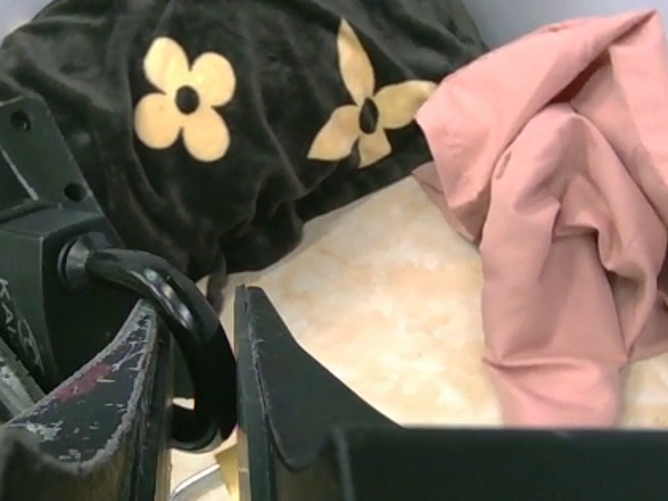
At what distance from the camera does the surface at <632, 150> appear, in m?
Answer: 0.476 m
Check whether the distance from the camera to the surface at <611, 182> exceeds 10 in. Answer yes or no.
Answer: yes
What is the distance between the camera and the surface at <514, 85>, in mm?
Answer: 506 mm
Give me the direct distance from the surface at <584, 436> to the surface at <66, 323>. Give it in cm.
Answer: 14.2 cm
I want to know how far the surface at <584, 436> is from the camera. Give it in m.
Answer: 0.037 m
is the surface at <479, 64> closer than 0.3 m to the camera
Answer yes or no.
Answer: no
